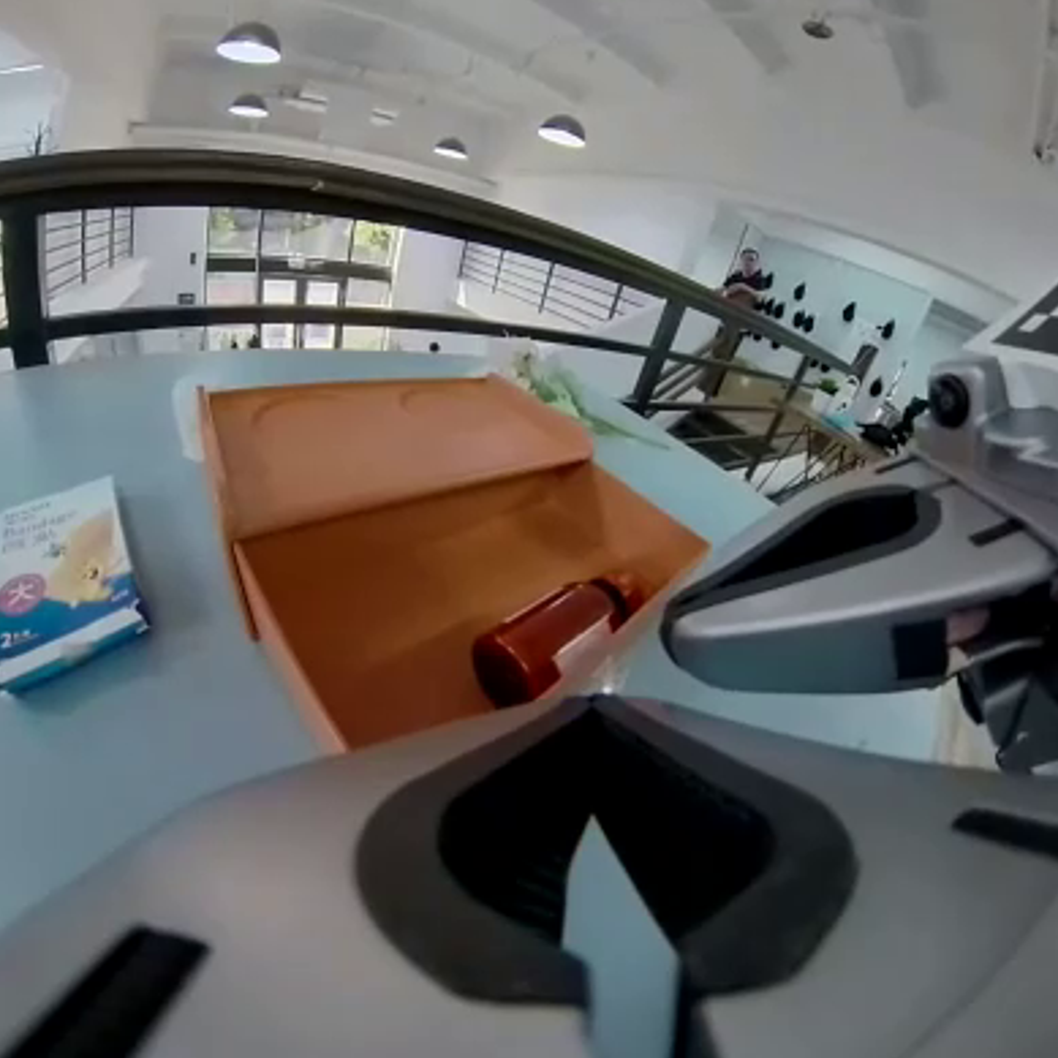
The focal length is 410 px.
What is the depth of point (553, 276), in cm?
515.5
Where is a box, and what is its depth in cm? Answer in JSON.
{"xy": [420, 558], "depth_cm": 24.2}
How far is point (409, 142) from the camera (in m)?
3.962
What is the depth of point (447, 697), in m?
0.181
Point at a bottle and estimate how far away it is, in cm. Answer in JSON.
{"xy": [550, 640], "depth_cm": 17.5}
